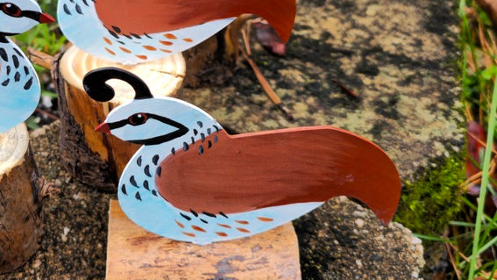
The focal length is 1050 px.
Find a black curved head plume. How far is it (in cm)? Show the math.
Location: (106, 90)
Endpoints: (81, 82), (148, 87)
Size in pixels = √((148 − 81)² + (87 − 82)²) = 67 px
True size ≈ 3.9 cm
Distance from the camera = focal length × true size ÷ size in pixels = 1050 × 3.9 ÷ 67 = 61.1 cm
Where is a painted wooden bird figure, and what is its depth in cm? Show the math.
Location: (233, 168)
Endpoints: (96, 128), (399, 194)
Size in pixels = √((399 − 96)² + (194 − 128)²) = 310 px
True size ≈ 18.7 cm
Distance from the camera = focal length × true size ÷ size in pixels = 1050 × 18.7 ÷ 310 = 63.3 cm
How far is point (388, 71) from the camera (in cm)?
81.9
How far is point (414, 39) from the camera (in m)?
0.847
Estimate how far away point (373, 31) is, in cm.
85.5
